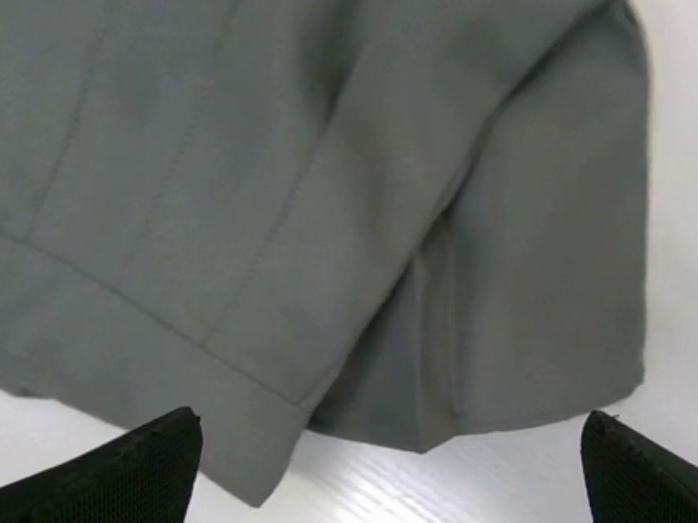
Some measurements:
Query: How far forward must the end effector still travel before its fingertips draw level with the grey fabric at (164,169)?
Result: around 11.2 centimeters
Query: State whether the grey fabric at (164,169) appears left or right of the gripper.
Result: left
